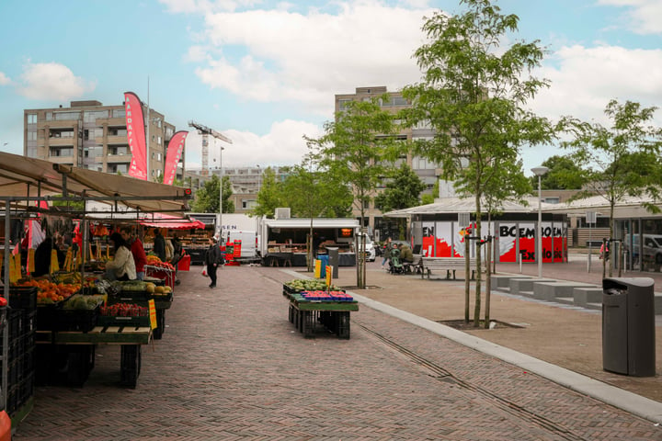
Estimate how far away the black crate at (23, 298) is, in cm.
600.0
